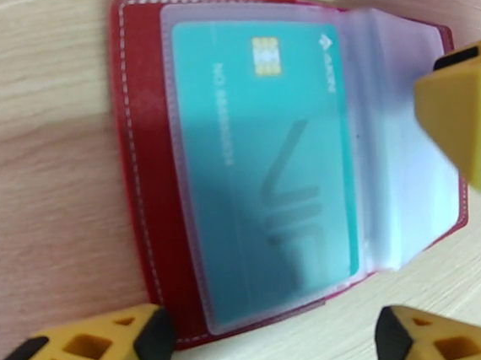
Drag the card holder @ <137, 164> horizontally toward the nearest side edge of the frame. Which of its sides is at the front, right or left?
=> left
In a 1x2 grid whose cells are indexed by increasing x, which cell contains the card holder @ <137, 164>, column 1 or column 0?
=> column 0
